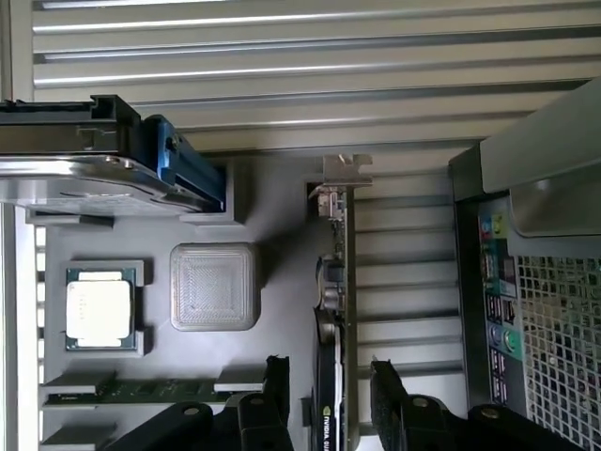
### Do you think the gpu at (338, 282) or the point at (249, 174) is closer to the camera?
I'd say the gpu at (338, 282).

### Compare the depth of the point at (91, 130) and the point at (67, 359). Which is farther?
That would be the point at (67, 359).

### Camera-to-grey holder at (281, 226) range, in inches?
About 10 inches.

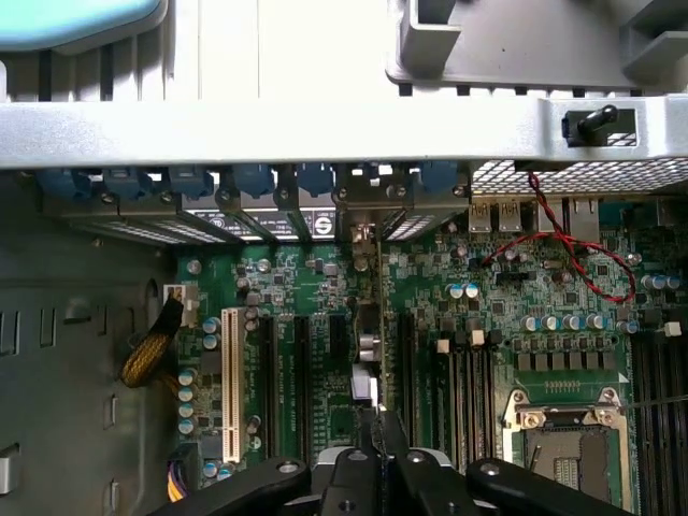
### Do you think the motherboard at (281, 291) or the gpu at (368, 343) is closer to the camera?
I'd say the gpu.

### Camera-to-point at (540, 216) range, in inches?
About 9 inches.

